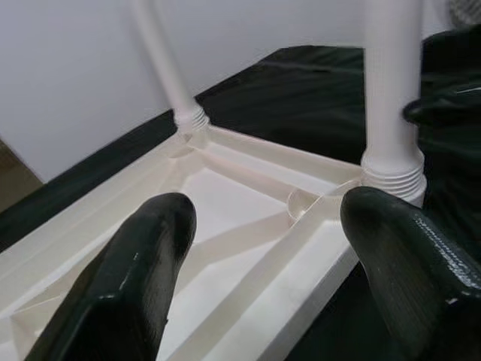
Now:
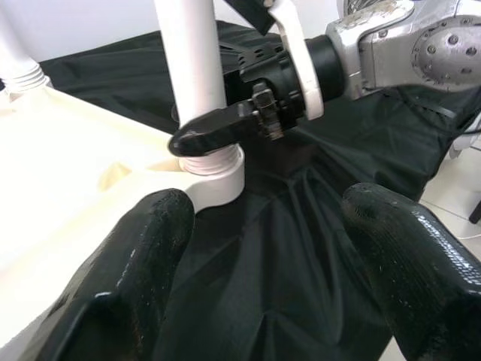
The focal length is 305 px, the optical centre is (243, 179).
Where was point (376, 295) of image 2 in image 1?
on the gripper
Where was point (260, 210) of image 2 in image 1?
hidden
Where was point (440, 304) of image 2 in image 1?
on the gripper
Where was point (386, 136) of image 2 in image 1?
out of view
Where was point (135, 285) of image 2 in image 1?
on the gripper
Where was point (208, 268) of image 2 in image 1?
hidden
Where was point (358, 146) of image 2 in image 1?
out of view
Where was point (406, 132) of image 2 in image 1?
out of view
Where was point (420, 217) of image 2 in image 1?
on the gripper
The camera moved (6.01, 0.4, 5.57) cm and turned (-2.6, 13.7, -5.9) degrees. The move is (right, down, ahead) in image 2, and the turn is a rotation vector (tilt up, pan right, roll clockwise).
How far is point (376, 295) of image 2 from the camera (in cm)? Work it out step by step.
In image 1: it moves with the camera, so can't triangulate
Estimated depth: about 8.2 cm
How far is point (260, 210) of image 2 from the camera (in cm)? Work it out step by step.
In image 1: hidden, so can't triangulate
Estimated depth: about 25.5 cm
